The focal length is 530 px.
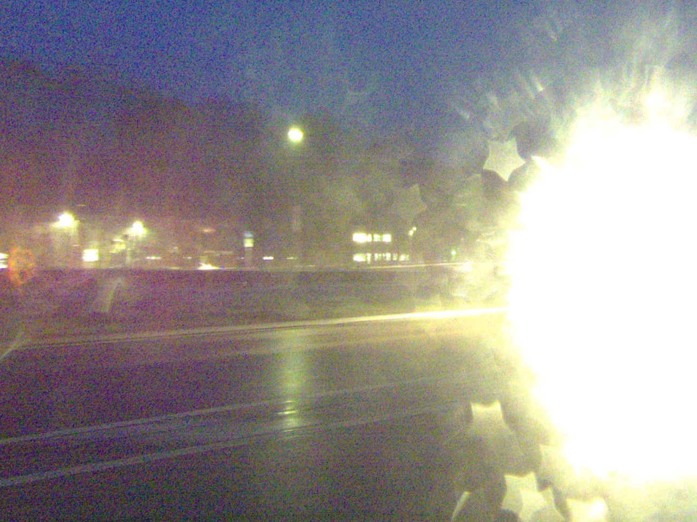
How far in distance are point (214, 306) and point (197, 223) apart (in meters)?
33.7

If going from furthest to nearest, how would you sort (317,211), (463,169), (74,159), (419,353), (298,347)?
(463,169) → (317,211) → (74,159) → (298,347) → (419,353)

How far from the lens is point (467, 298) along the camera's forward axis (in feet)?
50.8

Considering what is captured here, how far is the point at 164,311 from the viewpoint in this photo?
11.1 m

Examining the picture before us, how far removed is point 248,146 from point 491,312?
4601 cm

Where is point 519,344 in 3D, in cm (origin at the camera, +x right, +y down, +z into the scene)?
(299, 140, 926)

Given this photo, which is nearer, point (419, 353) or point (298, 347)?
point (419, 353)

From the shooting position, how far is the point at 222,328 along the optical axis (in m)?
10.8

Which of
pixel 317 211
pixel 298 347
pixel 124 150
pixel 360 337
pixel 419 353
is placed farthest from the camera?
pixel 317 211

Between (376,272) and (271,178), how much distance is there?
4638 centimetres

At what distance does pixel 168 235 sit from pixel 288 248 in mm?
11382

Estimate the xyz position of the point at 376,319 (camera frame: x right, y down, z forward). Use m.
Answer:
(0.67, 1.33, 12.64)

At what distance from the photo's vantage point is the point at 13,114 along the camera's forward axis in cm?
3769

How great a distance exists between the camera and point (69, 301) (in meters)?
11.5

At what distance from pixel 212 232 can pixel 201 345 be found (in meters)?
36.8

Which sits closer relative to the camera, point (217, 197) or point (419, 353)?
point (419, 353)

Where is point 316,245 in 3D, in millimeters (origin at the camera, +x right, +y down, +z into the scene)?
(-3128, -1419, 51935)

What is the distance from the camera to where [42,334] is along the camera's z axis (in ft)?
29.9

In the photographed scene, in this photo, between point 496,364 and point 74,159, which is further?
point 74,159

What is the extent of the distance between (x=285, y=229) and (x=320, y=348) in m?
42.5

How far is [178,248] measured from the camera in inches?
1722

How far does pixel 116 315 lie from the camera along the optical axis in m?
10.6

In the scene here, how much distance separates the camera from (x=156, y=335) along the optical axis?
1006cm
